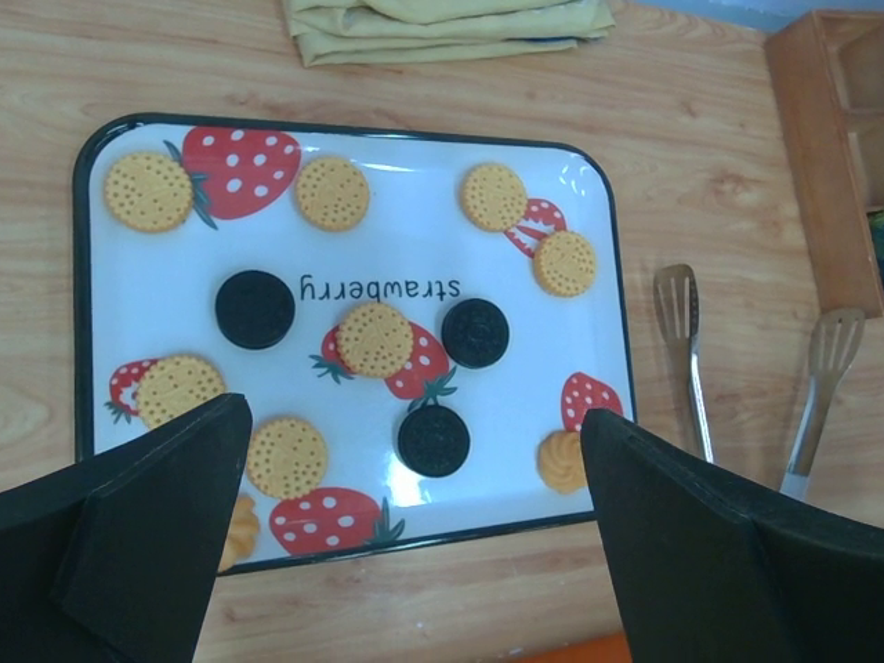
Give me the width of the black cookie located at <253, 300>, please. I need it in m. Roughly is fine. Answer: 0.05 metres
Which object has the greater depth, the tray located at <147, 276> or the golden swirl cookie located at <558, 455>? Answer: the golden swirl cookie
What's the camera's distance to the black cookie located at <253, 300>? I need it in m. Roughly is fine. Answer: 0.36 metres
